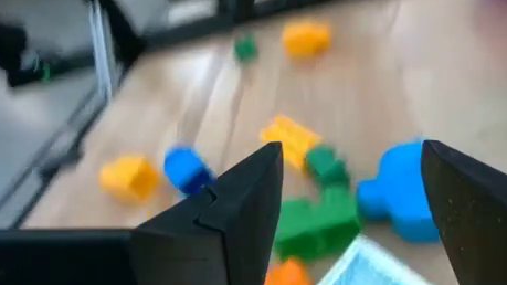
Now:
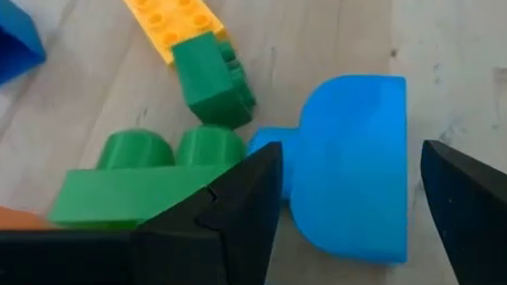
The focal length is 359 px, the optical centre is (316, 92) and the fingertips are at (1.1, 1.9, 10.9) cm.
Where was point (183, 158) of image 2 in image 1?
[324, 202]
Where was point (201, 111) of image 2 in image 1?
[324, 180]
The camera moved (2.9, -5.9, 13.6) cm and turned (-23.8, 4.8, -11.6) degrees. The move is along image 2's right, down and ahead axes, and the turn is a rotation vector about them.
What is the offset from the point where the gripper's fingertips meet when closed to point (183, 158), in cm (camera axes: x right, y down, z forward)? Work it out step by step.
In image 1: (324, 202)
Lens distortion: small
Corrected for the turn = (324, 202) rotated by (23.8, -4.8, 11.6) degrees = (287, 47)
Parallax in y = 47 - 158 = -111 px
Pixels from centre = 47 - 92 = -45 px
Depth = (focal length * move down - pixels from centre * move ahead) / parallax = (359 * (-5.9) - (-45) * 13.6) / (-111) = (-2118.1 - (-612)) / (-111) = -1506.1 / (-111) = 13.6 cm
Right of the camera = (x - centre x) * depth / focal length = (183 - 316) * 13.6 / 359 = -5.0 cm
Down from the camera = (y - centre y) * depth / focal length = (158 - 92) * 13.6 / 359 = 2.5 cm
Offset = (right, down, depth) - fingertips = (-5.0, 2.5, 13.6) - (1.1, 1.9, 10.9) = (-6.1, 0.6, 2.7) cm
Would closing now pinch that exact spot? no
